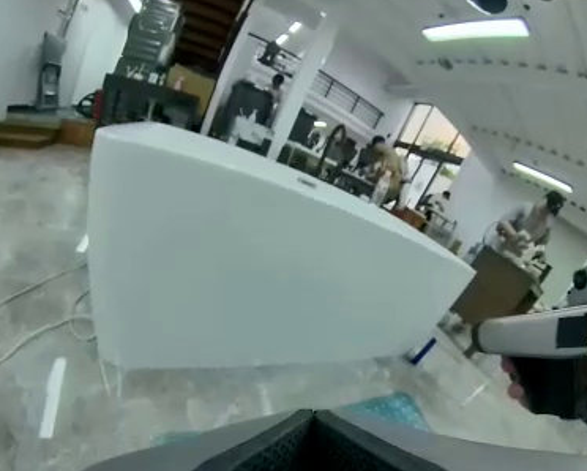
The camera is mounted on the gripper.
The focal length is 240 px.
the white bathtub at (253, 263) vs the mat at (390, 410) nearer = white bathtub
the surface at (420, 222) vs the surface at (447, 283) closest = surface at (447, 283)
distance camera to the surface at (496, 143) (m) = 3.94
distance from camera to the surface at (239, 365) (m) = 0.69
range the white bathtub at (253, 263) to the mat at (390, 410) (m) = 0.79
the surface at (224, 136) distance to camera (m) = 3.29
